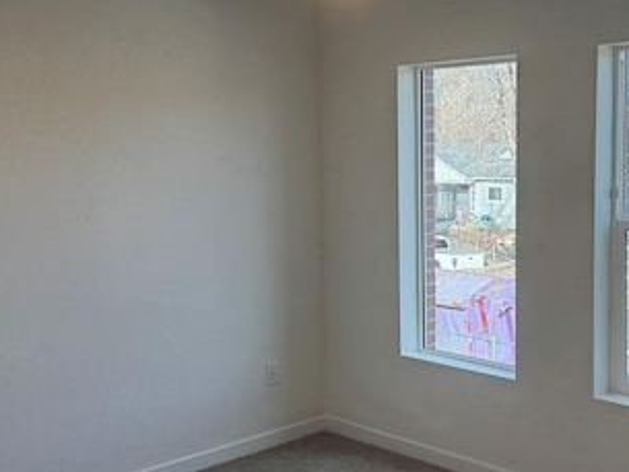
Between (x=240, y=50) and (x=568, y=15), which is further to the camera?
(x=240, y=50)

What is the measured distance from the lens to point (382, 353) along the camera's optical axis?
4.59 metres

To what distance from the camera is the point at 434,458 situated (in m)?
4.33

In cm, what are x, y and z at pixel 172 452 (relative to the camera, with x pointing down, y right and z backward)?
(102, -66, -431)

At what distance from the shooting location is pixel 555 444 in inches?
150

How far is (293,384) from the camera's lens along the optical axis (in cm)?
478

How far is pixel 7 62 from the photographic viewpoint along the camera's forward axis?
145 inches

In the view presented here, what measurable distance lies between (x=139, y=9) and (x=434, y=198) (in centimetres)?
165

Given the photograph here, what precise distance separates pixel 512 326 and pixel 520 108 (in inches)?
39.7

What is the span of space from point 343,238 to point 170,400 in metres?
1.21

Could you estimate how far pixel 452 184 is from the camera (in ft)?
14.3

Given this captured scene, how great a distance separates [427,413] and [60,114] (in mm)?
2178

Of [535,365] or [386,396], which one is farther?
[386,396]

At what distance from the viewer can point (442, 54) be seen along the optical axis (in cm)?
410

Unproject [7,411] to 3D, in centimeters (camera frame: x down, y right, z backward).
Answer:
(71, -124, -379)

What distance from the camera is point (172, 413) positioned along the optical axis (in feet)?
14.1

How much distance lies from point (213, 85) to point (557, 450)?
2.30 metres

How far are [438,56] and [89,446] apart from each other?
2339mm

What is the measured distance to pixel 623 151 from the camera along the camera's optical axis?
3.58 metres

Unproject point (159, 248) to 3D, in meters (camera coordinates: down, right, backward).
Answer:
(0.06, -0.70, -4.21)
